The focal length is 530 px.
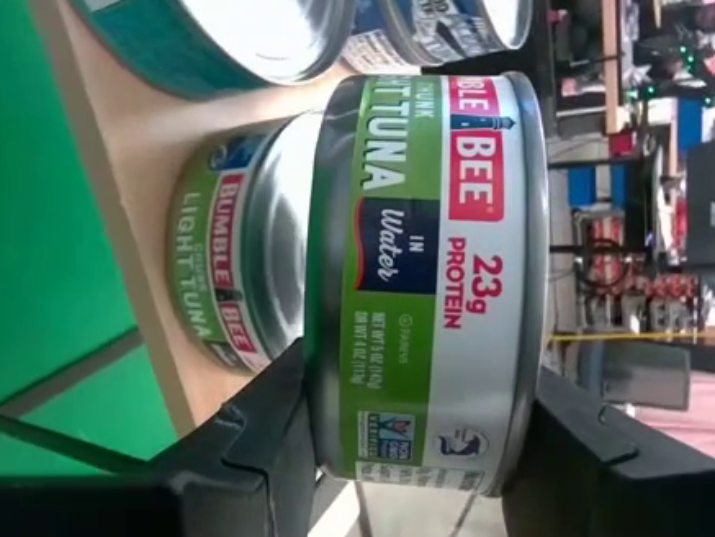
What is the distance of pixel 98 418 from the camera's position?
0.284 metres

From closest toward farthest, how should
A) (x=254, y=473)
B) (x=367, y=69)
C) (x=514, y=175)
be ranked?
(x=254, y=473)
(x=514, y=175)
(x=367, y=69)

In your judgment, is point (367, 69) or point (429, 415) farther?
point (367, 69)

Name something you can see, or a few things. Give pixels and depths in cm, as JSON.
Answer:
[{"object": "matching green-labelled tin", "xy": [238, 244], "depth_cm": 13.0}, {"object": "green-labelled tuna can", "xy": [427, 279], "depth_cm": 7.5}]

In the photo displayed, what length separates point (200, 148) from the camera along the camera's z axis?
0.508 feet

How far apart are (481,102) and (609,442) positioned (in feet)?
0.179

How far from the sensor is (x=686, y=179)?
2635 millimetres

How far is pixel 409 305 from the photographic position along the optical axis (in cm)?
7.6

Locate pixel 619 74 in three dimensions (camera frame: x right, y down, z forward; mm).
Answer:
(1127, -835, 2288)

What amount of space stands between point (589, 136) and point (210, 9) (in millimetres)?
2986

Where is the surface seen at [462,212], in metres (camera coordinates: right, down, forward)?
(0.015, -0.008, 0.076)

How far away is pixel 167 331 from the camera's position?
14.8cm

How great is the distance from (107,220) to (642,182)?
115.56 inches

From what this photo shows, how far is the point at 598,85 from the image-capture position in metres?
2.483

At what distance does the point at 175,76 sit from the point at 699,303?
4.392m

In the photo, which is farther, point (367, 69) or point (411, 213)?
point (367, 69)

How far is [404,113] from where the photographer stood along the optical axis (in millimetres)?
86

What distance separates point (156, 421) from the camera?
0.315 meters
